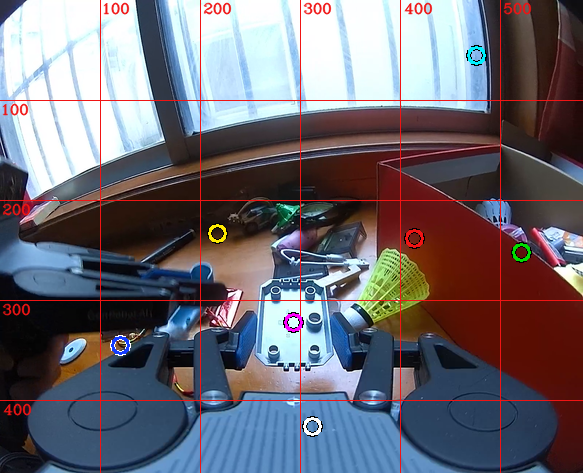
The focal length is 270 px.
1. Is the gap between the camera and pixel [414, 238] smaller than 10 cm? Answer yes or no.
no
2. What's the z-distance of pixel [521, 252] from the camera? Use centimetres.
12.2
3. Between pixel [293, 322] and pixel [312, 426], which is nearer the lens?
pixel [312, 426]
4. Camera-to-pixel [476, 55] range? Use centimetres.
37.4
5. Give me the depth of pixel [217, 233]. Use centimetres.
42.9
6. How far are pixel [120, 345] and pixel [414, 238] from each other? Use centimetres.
33.5
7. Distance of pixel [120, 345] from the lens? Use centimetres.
25.3
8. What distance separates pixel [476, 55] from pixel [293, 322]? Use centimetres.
66.1
